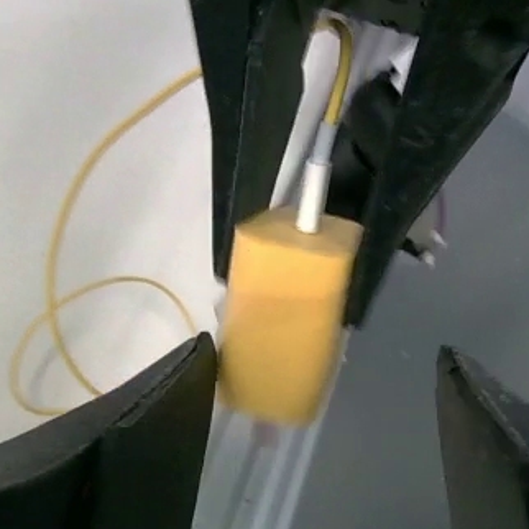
The TCP must translate sideways to align with the yellow plug at 286,311, by 0.9 cm to the left.
